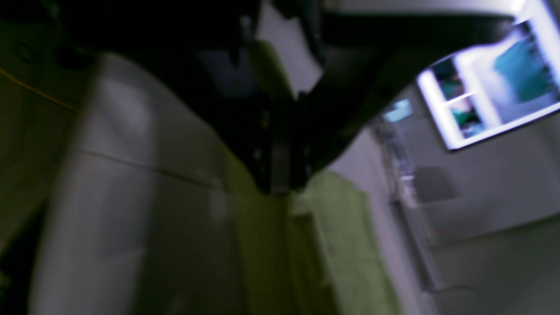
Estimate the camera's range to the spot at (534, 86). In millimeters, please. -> 642 mm
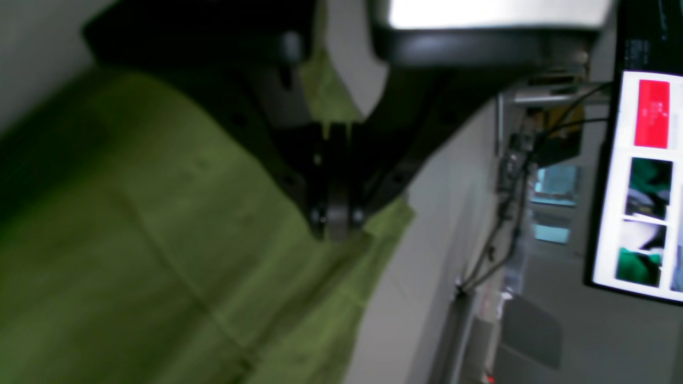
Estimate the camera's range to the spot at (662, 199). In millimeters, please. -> 512 mm
